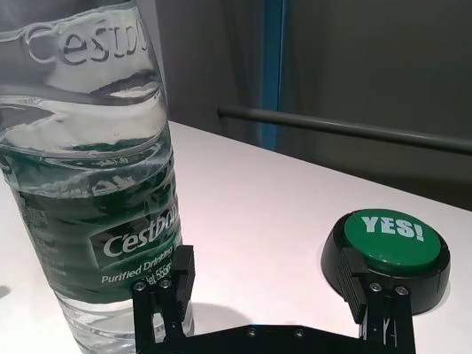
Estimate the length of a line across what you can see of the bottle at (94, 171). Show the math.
True span ≈ 5.6 cm
Edges: (16, 200), (171, 145)
Apparent span = √((171 − 16)² + (200 − 145)²) = 164 px
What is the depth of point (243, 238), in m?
0.298
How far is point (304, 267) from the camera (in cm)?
26.6
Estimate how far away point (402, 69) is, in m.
0.570
